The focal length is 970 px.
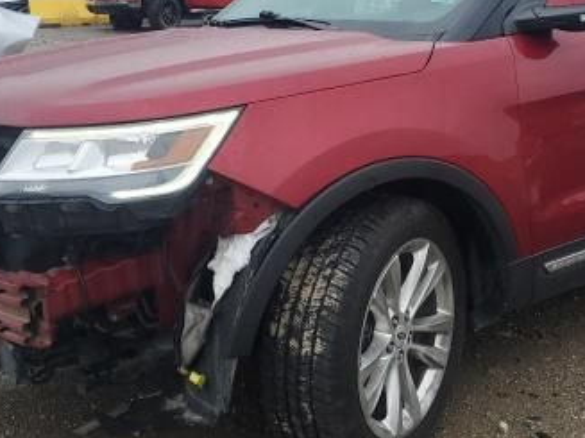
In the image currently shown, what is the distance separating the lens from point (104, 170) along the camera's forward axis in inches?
96.7

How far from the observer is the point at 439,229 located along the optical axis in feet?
9.49

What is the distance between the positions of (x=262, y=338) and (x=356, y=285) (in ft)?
0.98

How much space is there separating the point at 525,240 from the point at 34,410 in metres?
1.78

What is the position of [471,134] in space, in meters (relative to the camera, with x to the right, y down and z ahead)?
(0.54, -0.25, 2.88)

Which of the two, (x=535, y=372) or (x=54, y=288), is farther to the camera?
(x=535, y=372)

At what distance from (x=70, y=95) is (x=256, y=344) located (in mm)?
833

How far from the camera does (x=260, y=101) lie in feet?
8.35

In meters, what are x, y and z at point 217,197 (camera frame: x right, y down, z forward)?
(-0.19, -0.06, 2.55)

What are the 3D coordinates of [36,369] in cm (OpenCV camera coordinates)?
(-66, 39, 266)

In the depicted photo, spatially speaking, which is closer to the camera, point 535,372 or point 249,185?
point 249,185

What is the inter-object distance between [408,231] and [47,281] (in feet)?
3.23

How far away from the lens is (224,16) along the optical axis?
12.9 ft

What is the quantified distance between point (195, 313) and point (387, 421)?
0.68 m

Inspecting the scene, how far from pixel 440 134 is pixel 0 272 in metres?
1.26

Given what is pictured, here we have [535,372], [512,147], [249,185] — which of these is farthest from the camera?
[535,372]

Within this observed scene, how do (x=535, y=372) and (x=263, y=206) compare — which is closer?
(x=263, y=206)

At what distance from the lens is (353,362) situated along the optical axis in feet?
8.71

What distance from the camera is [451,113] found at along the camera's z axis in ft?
9.33

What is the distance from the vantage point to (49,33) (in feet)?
66.4

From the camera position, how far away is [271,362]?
8.76 feet

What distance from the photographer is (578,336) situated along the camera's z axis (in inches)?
151

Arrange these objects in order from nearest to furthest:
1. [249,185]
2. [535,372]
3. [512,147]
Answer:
[249,185]
[512,147]
[535,372]
